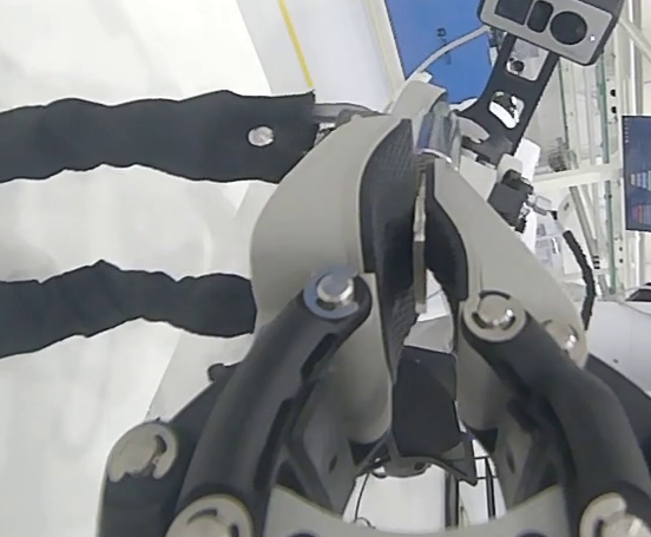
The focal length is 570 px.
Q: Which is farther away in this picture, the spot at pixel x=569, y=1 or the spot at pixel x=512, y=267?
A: The spot at pixel x=569, y=1.
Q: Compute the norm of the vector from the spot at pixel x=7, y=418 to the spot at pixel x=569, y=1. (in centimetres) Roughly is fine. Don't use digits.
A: Thirty-four centimetres.
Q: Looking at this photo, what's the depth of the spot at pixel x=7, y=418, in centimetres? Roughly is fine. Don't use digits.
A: Thirty centimetres.
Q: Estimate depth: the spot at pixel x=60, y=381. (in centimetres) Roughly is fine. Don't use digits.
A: Thirty-four centimetres.
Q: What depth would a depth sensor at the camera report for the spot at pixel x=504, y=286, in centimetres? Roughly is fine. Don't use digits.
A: Ten centimetres.
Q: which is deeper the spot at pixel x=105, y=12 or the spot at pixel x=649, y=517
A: The spot at pixel x=105, y=12.
